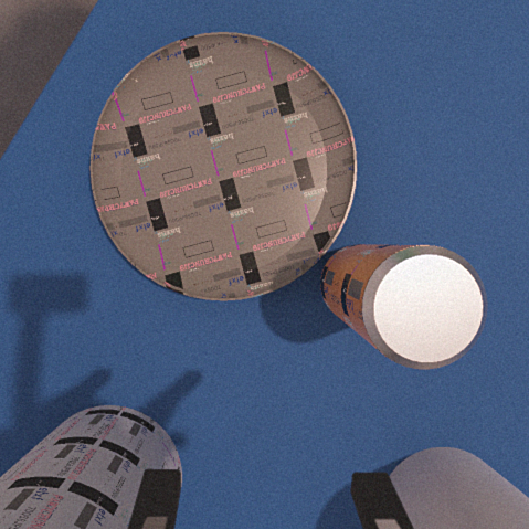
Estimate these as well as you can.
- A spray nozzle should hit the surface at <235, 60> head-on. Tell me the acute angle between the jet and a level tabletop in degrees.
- 64 deg.
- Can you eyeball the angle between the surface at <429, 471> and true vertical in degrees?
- 3 deg.
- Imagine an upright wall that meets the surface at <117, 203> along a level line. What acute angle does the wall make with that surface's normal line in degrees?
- 29 deg.
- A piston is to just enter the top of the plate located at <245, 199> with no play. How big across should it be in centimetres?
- 16.9 cm.
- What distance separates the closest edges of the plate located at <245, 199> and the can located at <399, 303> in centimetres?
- 0.6 cm.
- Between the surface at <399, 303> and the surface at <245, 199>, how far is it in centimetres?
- 15.5 cm.
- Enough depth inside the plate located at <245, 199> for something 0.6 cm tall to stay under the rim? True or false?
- True.
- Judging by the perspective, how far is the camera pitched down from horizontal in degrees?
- 87 deg.
